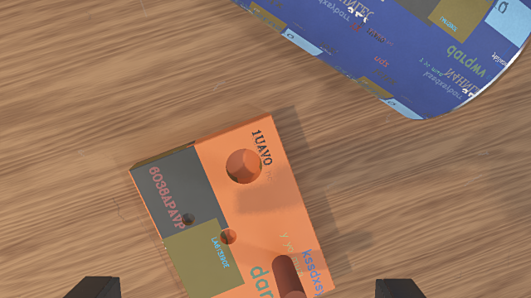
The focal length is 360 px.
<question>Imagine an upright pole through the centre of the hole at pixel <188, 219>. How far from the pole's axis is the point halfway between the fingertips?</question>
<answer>~25 mm</answer>
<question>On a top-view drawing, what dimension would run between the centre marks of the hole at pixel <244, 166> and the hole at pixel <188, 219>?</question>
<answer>~39 mm</answer>
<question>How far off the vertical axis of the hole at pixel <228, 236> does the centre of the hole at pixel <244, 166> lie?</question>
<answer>~38 mm</answer>
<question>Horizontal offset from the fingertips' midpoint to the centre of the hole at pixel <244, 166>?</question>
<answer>~28 mm</answer>
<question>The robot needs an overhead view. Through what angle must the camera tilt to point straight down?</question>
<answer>~13°</answer>
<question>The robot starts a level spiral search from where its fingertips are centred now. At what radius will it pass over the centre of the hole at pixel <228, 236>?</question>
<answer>~11 mm</answer>
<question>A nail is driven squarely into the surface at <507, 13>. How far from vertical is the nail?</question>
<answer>~6°</answer>
